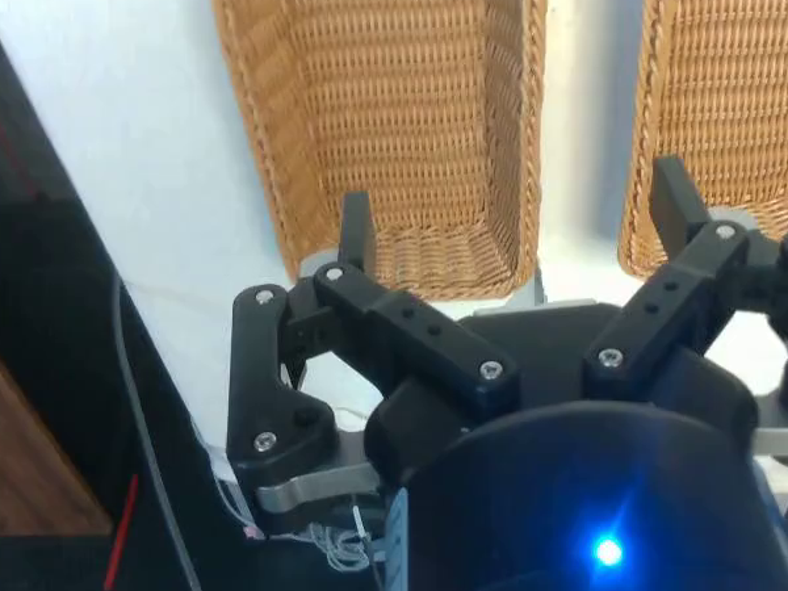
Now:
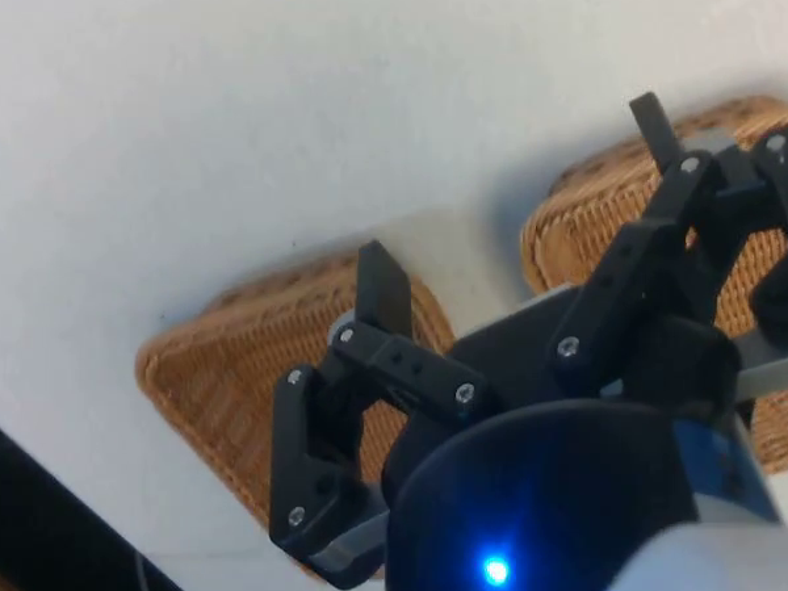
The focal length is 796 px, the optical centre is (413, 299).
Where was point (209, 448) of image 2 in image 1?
[252, 98]
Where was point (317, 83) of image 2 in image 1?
out of view
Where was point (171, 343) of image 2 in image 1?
out of view
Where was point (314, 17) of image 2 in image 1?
out of view
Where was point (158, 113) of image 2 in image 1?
out of view
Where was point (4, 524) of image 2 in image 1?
out of view
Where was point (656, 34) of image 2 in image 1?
out of view
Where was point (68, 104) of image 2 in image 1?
out of view
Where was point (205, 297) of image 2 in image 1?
out of view
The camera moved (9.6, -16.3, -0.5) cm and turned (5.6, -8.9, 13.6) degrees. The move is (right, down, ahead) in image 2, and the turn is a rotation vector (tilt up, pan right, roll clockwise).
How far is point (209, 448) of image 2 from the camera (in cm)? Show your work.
In image 1: (252, 98)
Lens distortion: small
With the camera's turn undone = (252, 98) rotated by (-5.6, 8.9, -13.6) degrees = (347, 209)
Parallax in y = 209 - 448 = -239 px
Pixels from centre = 209 - 299 = -90 px
Depth = (focal length × move down - pixels from centre × move ahead) / parallax = (796 × (-16.3) - (-90) × (-0.5)) / (-239) = (-12974.8 - 45) / (-239) = -13019.8 / (-239) = 54.5 cm
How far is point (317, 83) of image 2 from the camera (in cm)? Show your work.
In image 1: out of view, so can't triangulate
Estimated depth ≈ 44.7 cm
